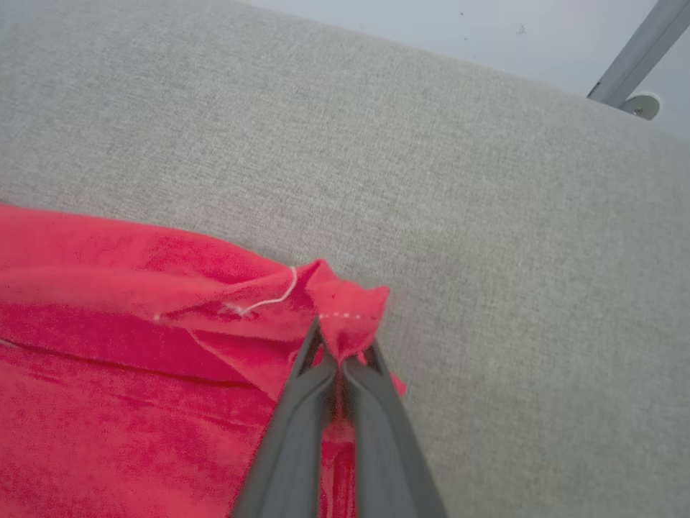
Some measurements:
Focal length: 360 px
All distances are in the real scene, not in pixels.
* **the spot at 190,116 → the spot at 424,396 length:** 0.196 m
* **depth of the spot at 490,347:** 0.166 m
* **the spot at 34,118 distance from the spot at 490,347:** 0.280 m
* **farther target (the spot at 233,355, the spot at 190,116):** The spot at 190,116
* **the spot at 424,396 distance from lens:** 0.157 m
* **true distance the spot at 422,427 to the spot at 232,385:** 0.083 m
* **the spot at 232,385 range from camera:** 0.148 m
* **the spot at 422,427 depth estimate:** 0.153 m
